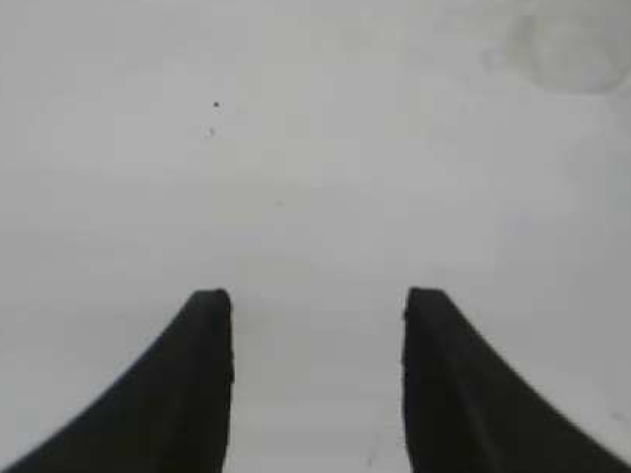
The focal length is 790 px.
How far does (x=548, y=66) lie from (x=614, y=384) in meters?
0.19

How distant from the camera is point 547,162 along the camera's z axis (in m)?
0.42

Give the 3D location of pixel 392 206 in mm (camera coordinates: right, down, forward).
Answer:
(40, -16, 409)

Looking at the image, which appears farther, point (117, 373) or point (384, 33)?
point (384, 33)

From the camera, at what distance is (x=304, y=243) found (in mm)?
400

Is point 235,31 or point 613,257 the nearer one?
point 613,257

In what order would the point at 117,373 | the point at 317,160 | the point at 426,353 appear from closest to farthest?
1. the point at 426,353
2. the point at 117,373
3. the point at 317,160

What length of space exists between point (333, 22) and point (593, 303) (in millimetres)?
222

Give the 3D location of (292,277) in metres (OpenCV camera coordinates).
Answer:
(-0.011, 0.020, 0.391)

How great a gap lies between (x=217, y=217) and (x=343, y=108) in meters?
0.10

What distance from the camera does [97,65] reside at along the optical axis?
18.06 inches

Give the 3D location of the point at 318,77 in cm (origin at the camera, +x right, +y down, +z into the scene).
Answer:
(0.2, -9.2, 45.3)

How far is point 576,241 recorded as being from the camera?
39.7 cm

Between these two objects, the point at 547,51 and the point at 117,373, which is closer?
the point at 117,373

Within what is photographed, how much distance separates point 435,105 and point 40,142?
8.61 inches

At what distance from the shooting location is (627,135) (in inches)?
16.88

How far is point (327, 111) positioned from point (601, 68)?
16.1cm

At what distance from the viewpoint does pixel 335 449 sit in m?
0.35

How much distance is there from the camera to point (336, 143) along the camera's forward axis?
430 mm

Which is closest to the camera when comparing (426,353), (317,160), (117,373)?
(426,353)

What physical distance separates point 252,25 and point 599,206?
225 mm

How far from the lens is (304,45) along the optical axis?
46.5cm

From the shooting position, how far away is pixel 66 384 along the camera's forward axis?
1.212 ft
